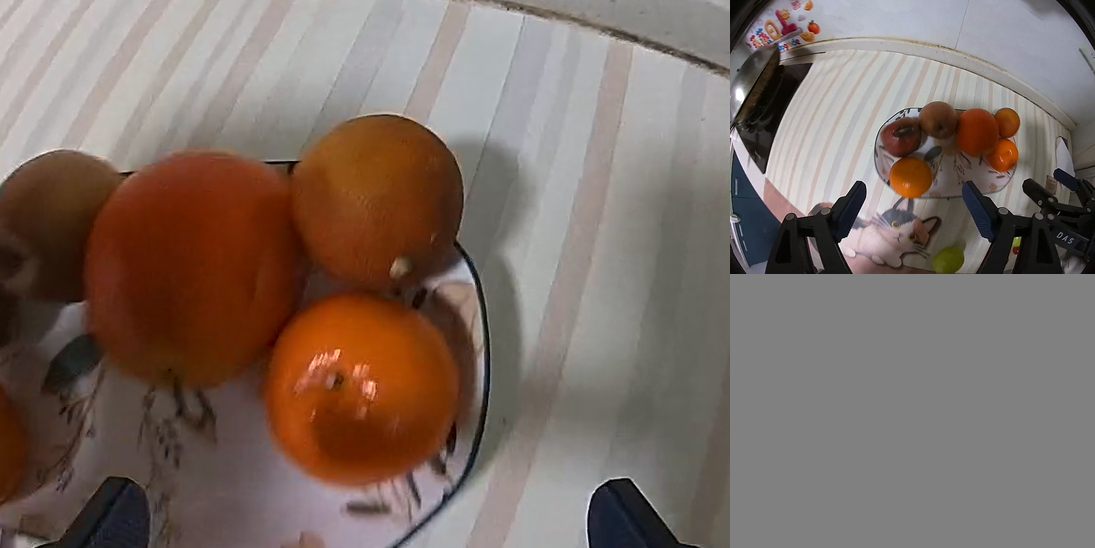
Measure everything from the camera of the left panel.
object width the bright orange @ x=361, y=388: 5.9 cm
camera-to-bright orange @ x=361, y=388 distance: 16.7 cm
